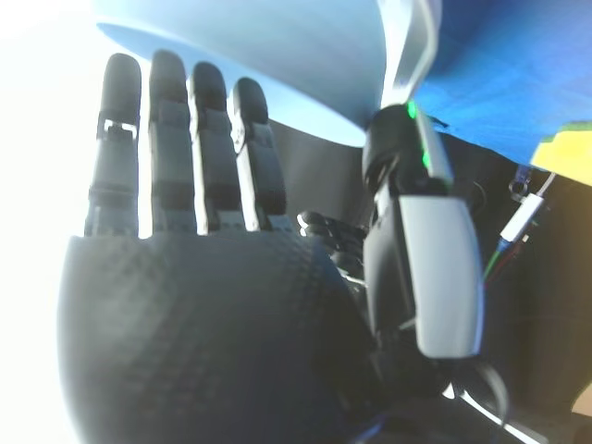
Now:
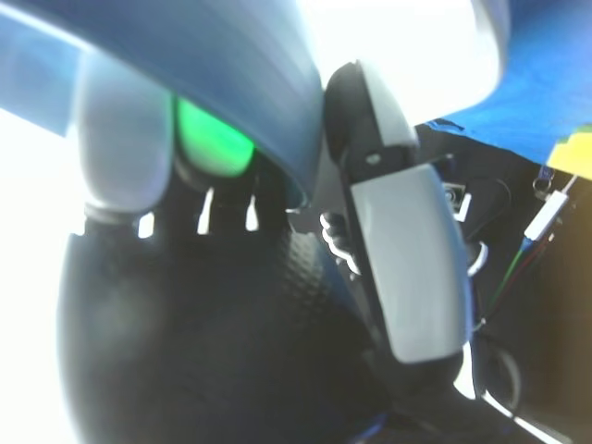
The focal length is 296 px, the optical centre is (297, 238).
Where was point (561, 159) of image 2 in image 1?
[544, 158]
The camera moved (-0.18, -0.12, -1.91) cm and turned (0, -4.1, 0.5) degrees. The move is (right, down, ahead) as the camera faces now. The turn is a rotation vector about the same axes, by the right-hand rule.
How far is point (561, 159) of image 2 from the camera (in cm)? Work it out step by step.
Match in image 1: (544, 158)
Lens distortion: too large to triangulate
Depth ~ 25.7 cm
